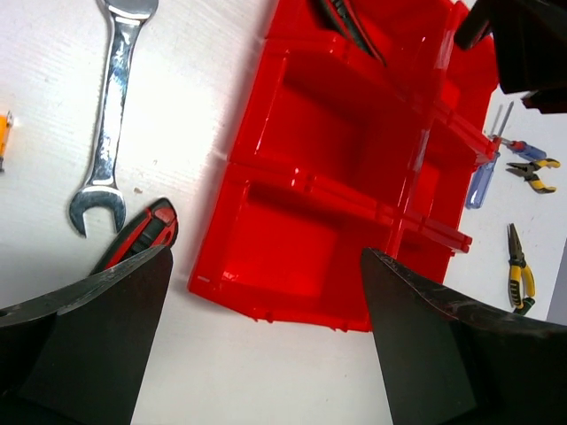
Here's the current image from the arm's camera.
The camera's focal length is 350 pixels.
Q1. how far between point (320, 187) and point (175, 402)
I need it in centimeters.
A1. 25.1 centimeters

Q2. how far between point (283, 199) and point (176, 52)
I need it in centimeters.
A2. 16.6 centimeters

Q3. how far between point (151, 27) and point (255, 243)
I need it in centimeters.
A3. 22.0 centimeters

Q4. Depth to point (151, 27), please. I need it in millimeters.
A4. 295 millimeters

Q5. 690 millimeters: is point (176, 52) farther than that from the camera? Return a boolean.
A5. False

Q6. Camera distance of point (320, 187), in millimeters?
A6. 304 millimeters

